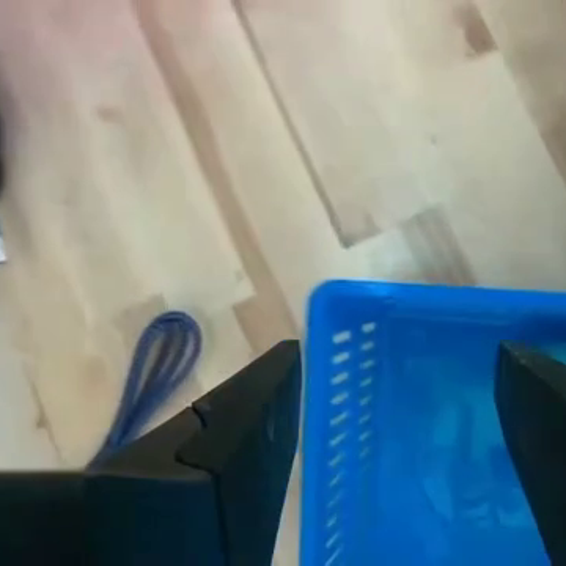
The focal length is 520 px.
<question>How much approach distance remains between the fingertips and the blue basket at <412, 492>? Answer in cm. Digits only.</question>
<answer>7</answer>
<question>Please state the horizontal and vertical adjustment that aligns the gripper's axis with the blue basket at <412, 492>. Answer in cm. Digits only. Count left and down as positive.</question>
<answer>(-1, 10)</answer>
